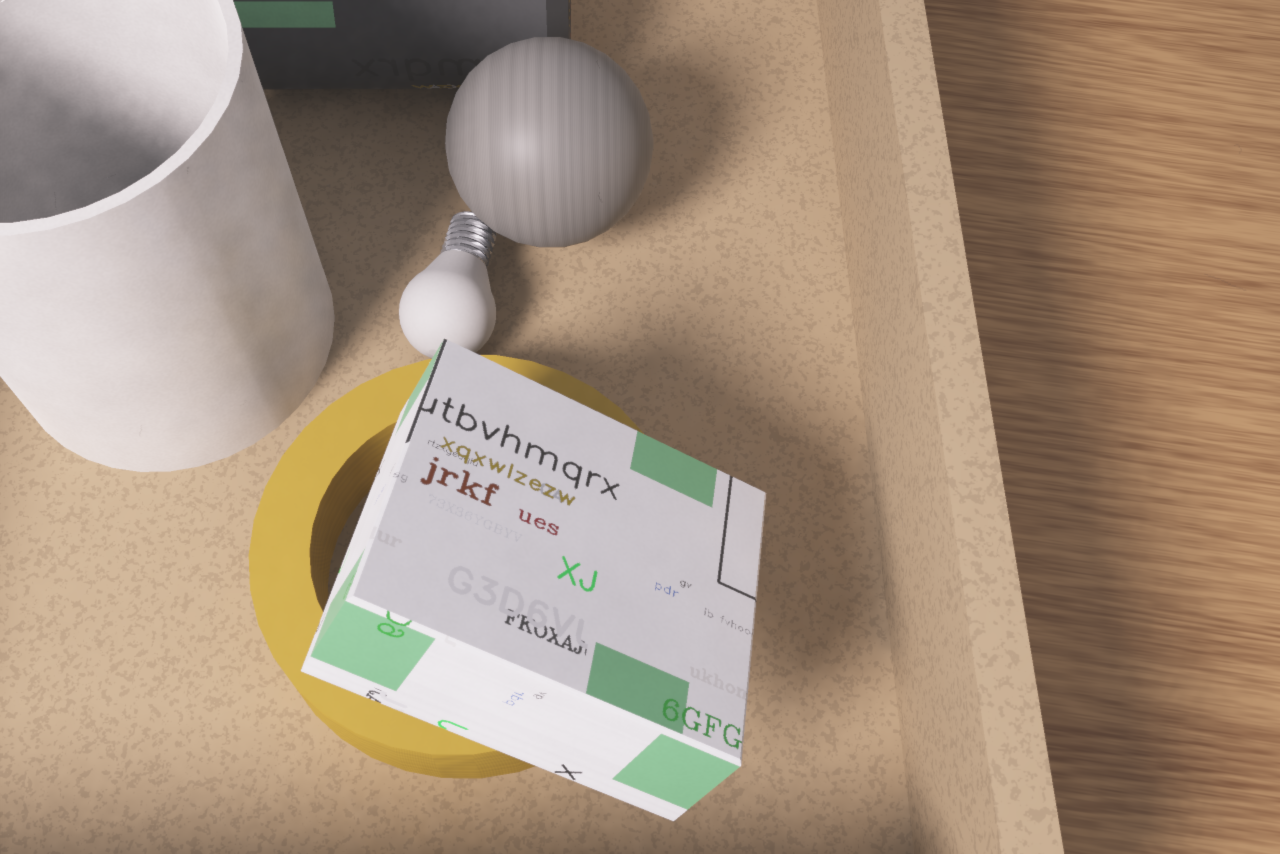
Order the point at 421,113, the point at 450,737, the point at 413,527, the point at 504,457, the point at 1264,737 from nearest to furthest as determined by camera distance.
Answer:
the point at 413,527
the point at 504,457
the point at 450,737
the point at 1264,737
the point at 421,113

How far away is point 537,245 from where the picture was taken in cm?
36.4

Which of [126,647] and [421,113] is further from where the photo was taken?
[421,113]

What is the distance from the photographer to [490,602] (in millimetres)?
252

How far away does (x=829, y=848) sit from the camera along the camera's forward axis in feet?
1.04

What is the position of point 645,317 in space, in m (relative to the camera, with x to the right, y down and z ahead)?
(0.002, -0.032, 0.384)

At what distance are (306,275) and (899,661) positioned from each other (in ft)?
0.59

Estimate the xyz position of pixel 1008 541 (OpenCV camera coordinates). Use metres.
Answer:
(0.076, 0.024, 0.276)

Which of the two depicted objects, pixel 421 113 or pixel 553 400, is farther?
pixel 421 113

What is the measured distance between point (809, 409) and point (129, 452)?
18.3cm

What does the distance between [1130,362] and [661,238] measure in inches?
5.55

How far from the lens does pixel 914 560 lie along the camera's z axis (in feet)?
1.03

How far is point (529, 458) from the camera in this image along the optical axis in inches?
11.01

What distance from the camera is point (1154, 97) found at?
430 mm

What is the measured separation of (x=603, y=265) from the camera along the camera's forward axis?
39.2 cm

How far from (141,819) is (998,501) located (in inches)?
8.35

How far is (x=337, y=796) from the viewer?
319 mm
